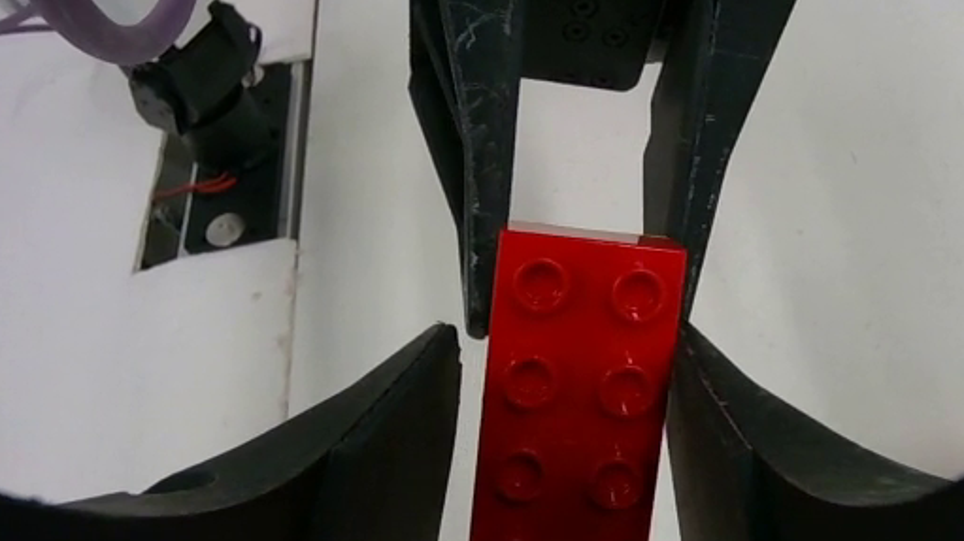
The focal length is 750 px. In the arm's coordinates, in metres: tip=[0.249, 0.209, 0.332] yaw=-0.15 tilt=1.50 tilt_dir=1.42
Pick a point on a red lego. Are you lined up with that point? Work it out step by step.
Red lego: at (585, 308)
Going straight down, the gripper lands at: (560, 338)
Offset right in the picture: about 0.006 m
Offset up in the picture: about -0.008 m (measured in the arm's xy plane; from this camera angle, the point appears above the landing spot)
Picture right, in the arm's axes = (cos(yaw), sin(yaw)) = (cos(-0.15), sin(-0.15)) = (0.989, -0.149)
Picture up, in the arm's axes = (-sin(yaw), cos(yaw)) = (0.149, 0.989)
Move = offset right * picture right + offset up * picture up = 0.006 * (0.989, -0.149) + (-0.008) * (0.149, 0.989) = (0.005, -0.009) m
Goal = tip + move = (0.249, 0.209) + (0.005, -0.009) = (0.254, 0.200) m
Length of the move = sqrt(0.005^2 + (-0.009)^2) = 0.010 m
Lined up (within 0.02 m)? 0.010 < 0.02, so yes
